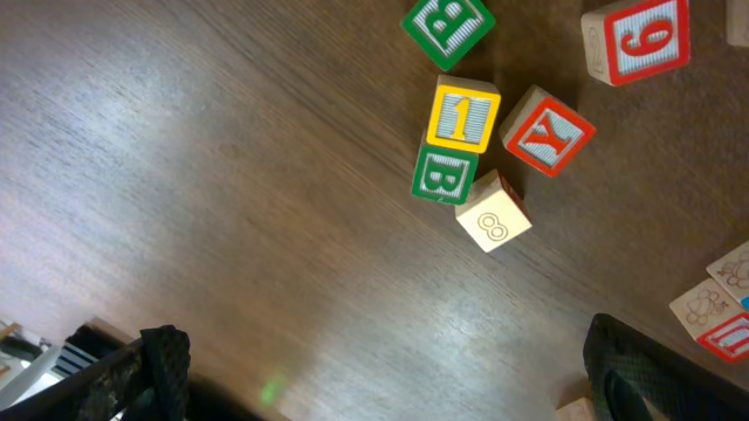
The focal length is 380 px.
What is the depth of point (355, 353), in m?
0.321
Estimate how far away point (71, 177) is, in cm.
28.3
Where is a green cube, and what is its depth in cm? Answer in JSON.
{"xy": [446, 165], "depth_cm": 19.6}
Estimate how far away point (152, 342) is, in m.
0.079
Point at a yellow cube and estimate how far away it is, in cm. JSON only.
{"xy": [466, 98], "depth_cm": 17.9}
